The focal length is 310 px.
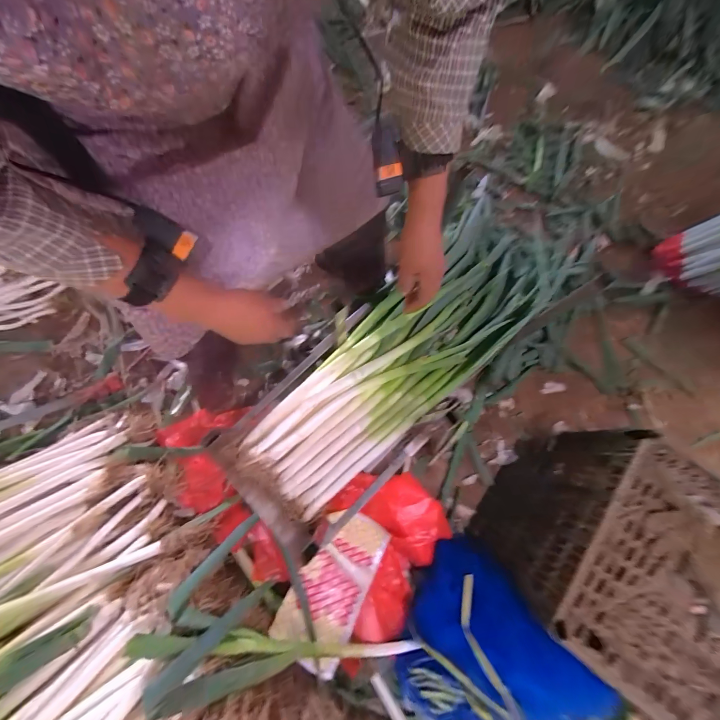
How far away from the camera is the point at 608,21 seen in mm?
1256

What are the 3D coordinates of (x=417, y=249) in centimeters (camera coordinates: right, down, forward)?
(8.2, -15.6, 43.5)

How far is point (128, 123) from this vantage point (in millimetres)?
345

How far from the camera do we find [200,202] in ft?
1.364

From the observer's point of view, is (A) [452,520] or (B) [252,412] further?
(A) [452,520]

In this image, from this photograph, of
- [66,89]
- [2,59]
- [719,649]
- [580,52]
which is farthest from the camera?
[580,52]

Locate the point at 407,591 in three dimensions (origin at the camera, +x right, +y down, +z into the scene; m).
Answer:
(0.115, 0.563, 0.747)

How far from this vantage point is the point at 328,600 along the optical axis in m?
0.711

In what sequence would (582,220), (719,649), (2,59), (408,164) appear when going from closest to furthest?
(2,59) → (408,164) → (719,649) → (582,220)

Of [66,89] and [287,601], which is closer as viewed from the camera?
[66,89]

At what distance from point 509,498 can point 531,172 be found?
1.114 m

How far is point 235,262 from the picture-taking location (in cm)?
50.9

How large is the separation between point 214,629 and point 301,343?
2.233ft

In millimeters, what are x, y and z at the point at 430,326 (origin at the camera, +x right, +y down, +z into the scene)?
(171, -82, 748)

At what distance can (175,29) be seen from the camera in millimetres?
178

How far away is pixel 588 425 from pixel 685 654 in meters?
0.504

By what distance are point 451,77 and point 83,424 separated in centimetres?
111.4

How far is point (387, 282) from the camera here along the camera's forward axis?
41.02 inches

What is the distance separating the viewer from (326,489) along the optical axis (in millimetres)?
675

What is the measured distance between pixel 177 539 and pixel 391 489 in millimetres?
498

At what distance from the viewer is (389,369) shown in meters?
0.740

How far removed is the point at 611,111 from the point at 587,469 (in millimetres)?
1377

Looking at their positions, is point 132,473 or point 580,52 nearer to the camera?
point 132,473
